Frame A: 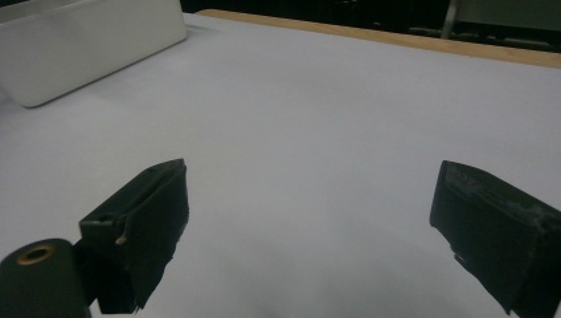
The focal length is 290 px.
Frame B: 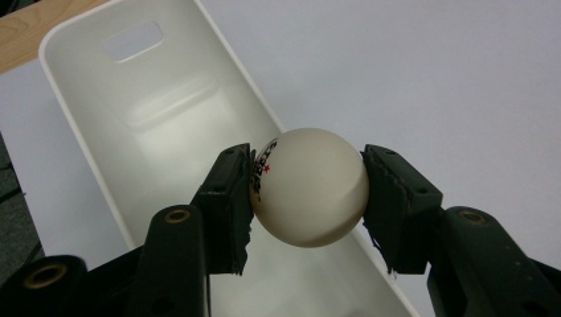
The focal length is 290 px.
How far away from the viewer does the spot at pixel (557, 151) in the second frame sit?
24.3 centimetres
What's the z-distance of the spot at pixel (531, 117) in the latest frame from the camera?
25.2 centimetres
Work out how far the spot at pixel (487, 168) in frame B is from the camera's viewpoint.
23.8 centimetres
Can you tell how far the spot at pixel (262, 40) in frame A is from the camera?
45.3 centimetres
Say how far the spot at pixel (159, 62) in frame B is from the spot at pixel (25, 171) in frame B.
14.8 centimetres
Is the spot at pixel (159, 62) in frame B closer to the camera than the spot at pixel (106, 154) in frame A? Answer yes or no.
yes
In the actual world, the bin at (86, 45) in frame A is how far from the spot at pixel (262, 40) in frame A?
24.1 centimetres
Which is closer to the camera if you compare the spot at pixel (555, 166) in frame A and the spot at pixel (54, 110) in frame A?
the spot at pixel (555, 166) in frame A
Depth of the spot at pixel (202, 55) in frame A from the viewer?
43.0 centimetres
